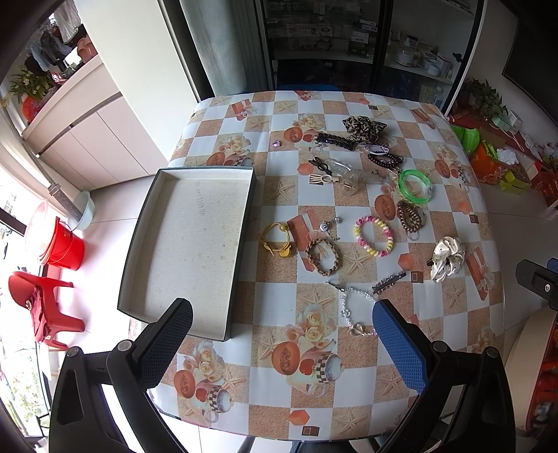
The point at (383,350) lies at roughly 27 centimetres from the camera.
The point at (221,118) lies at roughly 48 centimetres from the camera.
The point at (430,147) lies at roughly 39 centimetres from the camera.
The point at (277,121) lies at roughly 45 centimetres from the camera.
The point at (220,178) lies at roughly 39 centimetres from the camera.
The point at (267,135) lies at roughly 44 centimetres from the camera.
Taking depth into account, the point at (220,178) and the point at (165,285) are 22 centimetres apart.
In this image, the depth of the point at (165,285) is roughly 32 centimetres.
